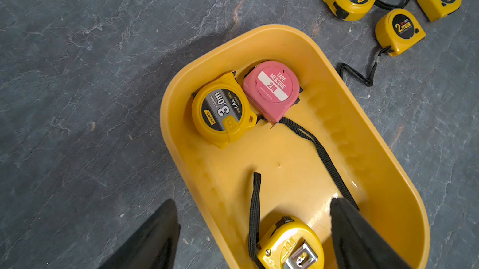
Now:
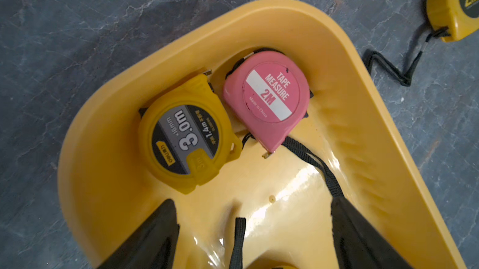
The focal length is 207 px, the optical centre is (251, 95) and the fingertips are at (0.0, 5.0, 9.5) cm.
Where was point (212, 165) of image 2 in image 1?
[238, 126]
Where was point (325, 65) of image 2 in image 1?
[307, 66]
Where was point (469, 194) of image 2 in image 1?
[436, 169]
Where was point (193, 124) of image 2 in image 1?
[226, 100]
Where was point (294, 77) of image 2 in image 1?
[288, 75]
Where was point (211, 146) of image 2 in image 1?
[237, 114]
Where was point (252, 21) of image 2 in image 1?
[259, 39]
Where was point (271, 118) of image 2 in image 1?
[274, 99]
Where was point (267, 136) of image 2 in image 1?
[272, 111]
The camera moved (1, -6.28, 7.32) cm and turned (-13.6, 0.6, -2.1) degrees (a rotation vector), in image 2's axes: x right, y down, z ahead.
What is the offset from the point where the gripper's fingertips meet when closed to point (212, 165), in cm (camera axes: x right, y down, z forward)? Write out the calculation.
Same point in image 1: (238, 126)
Lens distortion: small
Without the rotation = (238, 126) rotated by (13.6, -0.6, 2.1) degrees = (236, 76)
Disparity in y = 76 - 165 = -89 px
Pixels from centre = 76 - 95 = -19 px
Depth = (focal length · move down - pixels from centre · move ahead) / disparity = (207 · (-6.28) - (-19) · 7.32) / (-89) = (-1299.96 - (-139.08)) / (-89) = -1160.88 / (-89) = 13.0 cm
Right of the camera ≈ -2.5 cm
Down from the camera ≈ 4.1 cm
Offset = (right, down, depth) - fingertips = (-2.5, 4.1, 13.0) - (0.0, 5.0, 9.5) = (-2.5, -0.9, 3.5) cm
Between the fingers? no
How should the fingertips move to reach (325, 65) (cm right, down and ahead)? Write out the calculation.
Same point in image 1: (307, 66)
Lens distortion: small
Without the rotation = (307, 66) rotated by (13.6, -0.6, 2.1) degrees = (310, 16)
Disparity in y = 16 - 65 = -49 px
Pixels from centre = 16 - 95 = -79 px
Depth = (focal length · move down - pixels from centre · move ahead) / disparity = (207 · (-6.28) - (-79) · 7.32) / (-49) = (-1299.96 - (-578.28)) / (-49) = -721.68 / (-49) = 14.7 cm
Right of the camera = (x - centre x) · depth / focal length = (325 - 251) · 14.7 / 207 = 5.3 cm
Down from the camera = (y - centre y) · depth / focal length = (65 - 95) · 14.7 / 207 = -2.1 cm
Offset = (right, down, depth) - fingertips = (5.3, -2.1, 14.7) - (0.0, 5.0, 9.5) = (5.3, -7.1, 5.2) cm
Between the fingers? no
